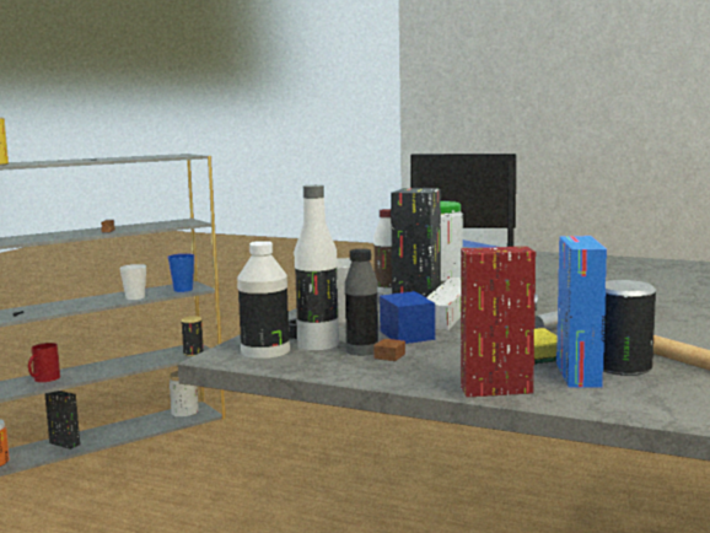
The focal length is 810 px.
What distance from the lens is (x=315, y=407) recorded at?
9.485 feet

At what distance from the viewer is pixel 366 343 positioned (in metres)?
1.127

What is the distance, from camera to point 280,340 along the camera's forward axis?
1.139 meters

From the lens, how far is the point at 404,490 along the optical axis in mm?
2254

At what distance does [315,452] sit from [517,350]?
1.666 metres

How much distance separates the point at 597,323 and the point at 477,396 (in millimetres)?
169

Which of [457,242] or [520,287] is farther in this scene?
[457,242]

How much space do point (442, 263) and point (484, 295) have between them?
24.14 inches

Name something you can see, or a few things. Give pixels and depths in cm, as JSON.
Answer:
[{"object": "block", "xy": [390, 349], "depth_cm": 110.0}, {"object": "bottle", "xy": [361, 305], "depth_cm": 111.5}, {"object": "box", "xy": [415, 241], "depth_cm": 137.0}]

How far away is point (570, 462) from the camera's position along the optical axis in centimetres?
238.4

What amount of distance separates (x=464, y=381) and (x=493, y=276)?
132 mm

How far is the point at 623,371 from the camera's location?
101.1cm

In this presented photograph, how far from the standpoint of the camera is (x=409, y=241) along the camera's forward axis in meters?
1.374

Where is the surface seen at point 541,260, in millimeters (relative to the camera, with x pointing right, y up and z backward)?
(405, 12, -1749)

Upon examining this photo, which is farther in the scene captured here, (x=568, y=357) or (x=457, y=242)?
(x=457, y=242)

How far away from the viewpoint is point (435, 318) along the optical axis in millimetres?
1188

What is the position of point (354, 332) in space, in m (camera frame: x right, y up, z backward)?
(-0.001, -0.091, -1.126)
